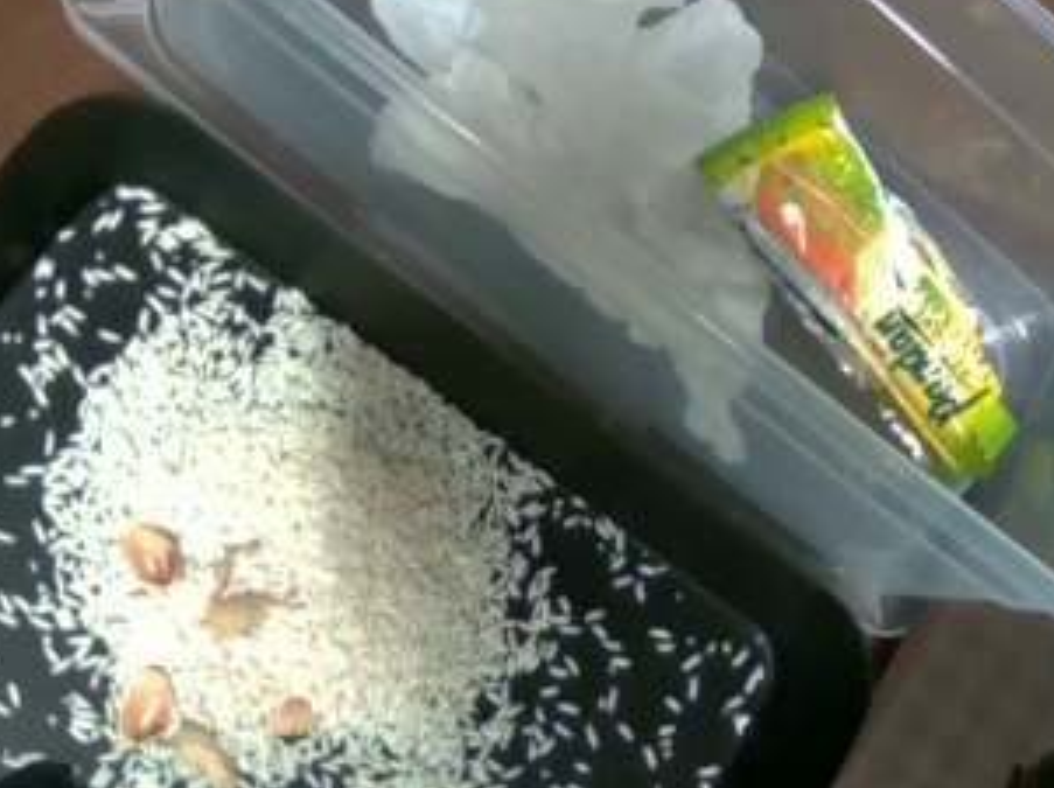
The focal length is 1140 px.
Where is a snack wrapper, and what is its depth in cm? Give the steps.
Location: (835, 236)
Edge pixels: (762, 127), (992, 461)
Span in the image = sqrt((992 - 762)^2 + (461 - 127)^2) = 406 px
Real span ≈ 13.3 cm
Distance = focal length * real span / span in the image = 1140 * 13.3 / 406 = 37.3 cm
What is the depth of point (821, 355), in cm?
37.1
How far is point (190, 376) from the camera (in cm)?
31.6
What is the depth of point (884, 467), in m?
0.272
